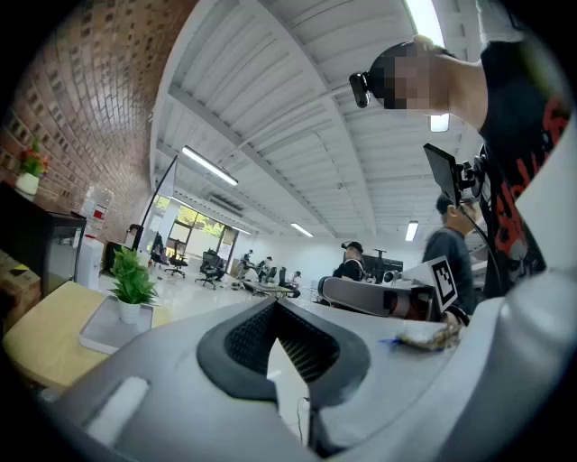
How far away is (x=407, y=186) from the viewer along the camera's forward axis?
6.708ft

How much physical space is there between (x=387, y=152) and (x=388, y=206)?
5.175 ft

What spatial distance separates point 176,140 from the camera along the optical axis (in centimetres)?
218.2

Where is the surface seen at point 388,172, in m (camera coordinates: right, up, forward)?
(1.704, 1.007, 1.977)

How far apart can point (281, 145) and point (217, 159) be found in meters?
1.628

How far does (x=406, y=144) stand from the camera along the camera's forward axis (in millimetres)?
1381

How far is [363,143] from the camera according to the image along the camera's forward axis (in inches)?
65.07

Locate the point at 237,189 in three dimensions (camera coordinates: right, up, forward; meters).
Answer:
(-1.597, 1.227, 3.881)

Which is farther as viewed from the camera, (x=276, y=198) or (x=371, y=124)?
(x=276, y=198)

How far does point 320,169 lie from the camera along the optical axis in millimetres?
2425

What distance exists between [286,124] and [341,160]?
1056 mm

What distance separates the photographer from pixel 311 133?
1751mm

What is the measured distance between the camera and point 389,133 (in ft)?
4.411

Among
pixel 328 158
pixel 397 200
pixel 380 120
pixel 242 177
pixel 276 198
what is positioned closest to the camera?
pixel 380 120

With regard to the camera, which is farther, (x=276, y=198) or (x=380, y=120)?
(x=276, y=198)

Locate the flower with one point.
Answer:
[131,284]

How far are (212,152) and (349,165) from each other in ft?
9.193

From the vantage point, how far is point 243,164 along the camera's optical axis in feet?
8.980
